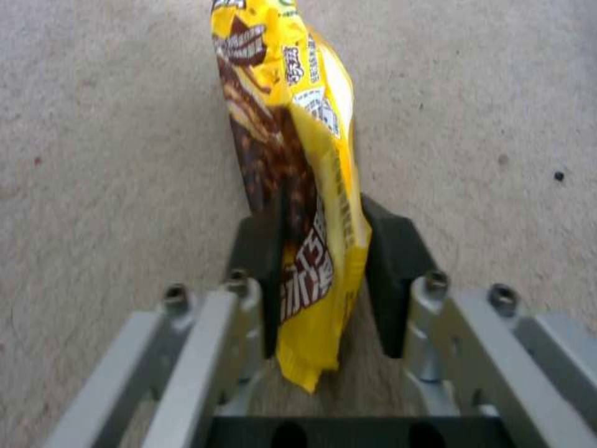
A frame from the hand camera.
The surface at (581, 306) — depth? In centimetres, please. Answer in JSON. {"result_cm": 14.0}
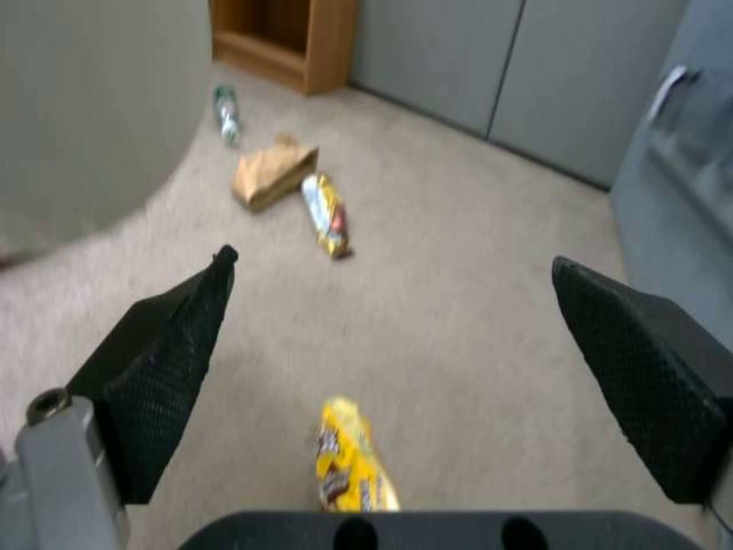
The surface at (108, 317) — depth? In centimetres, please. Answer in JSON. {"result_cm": 37.8}
